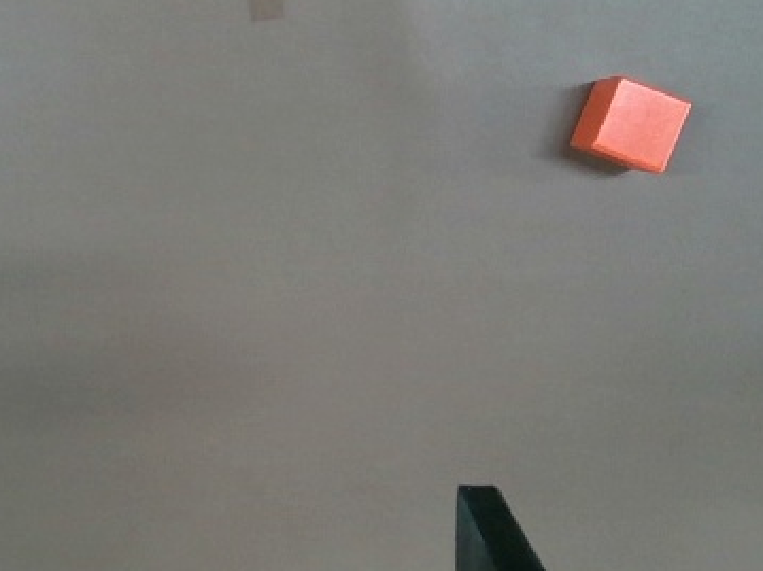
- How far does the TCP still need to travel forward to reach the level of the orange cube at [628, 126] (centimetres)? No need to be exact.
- About 37 centimetres along the axis.
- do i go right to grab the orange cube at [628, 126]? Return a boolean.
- True
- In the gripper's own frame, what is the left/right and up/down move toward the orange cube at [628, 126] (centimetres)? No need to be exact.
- You'd move 24 centimetres right and 7 centimetres up.
